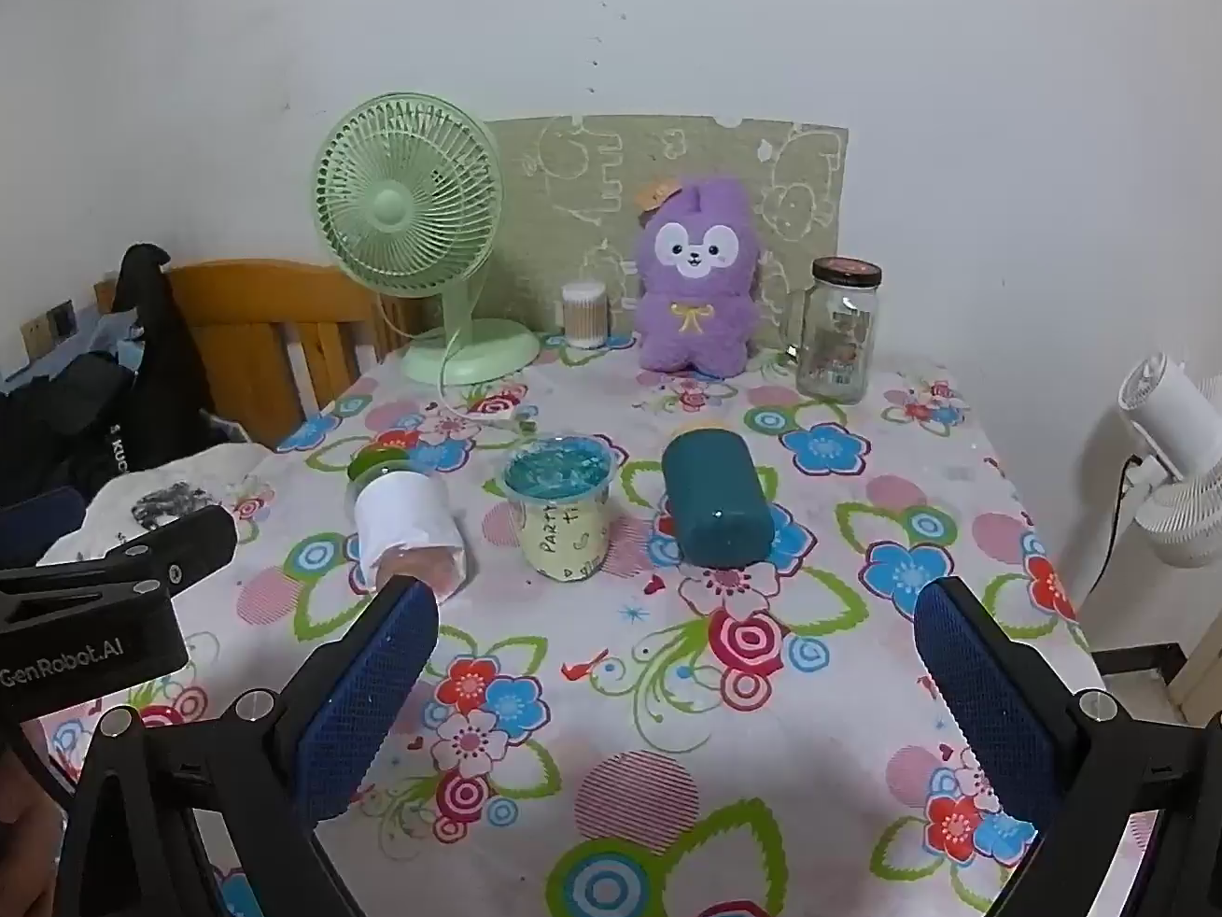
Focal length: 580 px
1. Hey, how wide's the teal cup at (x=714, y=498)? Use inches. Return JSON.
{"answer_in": 2.6}
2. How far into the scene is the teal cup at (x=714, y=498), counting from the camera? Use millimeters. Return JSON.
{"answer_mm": 370}
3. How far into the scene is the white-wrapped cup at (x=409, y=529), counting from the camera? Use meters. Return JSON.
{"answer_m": 0.316}
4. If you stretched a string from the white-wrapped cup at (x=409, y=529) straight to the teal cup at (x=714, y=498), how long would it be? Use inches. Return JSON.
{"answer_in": 7.6}
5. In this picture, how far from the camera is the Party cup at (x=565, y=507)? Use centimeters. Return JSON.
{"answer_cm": 33.8}
